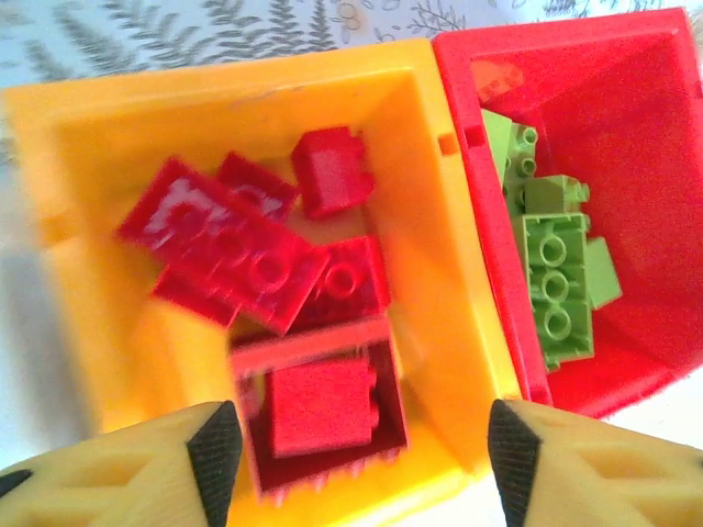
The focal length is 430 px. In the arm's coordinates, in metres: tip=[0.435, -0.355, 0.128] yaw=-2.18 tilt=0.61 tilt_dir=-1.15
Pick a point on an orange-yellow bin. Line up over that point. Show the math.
Orange-yellow bin: pixel (93, 137)
Where the gripper would land: (298, 367)
Error right in the picture ≈ -0.061 m
Error up in the picture ≈ 0.070 m
Picture right, in the arm's axes = (cos(yaw), sin(yaw)) = (cos(-2.18), sin(-2.18)) = (-0.572, -0.820)
Picture up, in the arm's axes = (-sin(yaw), cos(yaw)) = (0.820, -0.572)
Move = error right × picture right + error up × picture up = -0.061 × (-0.572, -0.820) + 0.070 × (0.820, -0.572) = (0.092, 0.010) m
New position = tip + move = (0.435, -0.355) + (0.092, 0.010) = (0.527, -0.345) m
Length of the move = √(0.092² + 0.010²) = 0.093 m
Lined up to begin with (within 0.02 m)? 0.093 ≥ 0.02, so no
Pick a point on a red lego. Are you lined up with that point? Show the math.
Red lego: pixel (335, 183)
Where the gripper would land: (298, 367)
Error right in the picture ≈ 0.015 m
Error up in the picture ≈ 0.071 m
Picture right, in the arm's axes = (cos(yaw), sin(yaw)) = (cos(-2.18), sin(-2.18)) = (-0.572, -0.820)
Picture up, in the arm's axes = (-sin(yaw), cos(yaw)) = (0.820, -0.572)
Move = error right × picture right + error up × picture up = 0.015 × (-0.572, -0.820) + 0.071 × (0.820, -0.572) = (0.050, -0.053) m
New position = tip + move = (0.435, -0.355) + (0.050, -0.053) = (0.485, -0.408) m
Length of the move = √(0.050² + (-0.053)²) = 0.073 m
Lined up (within 0.02 m)? 0.073 ≥ 0.02, so no
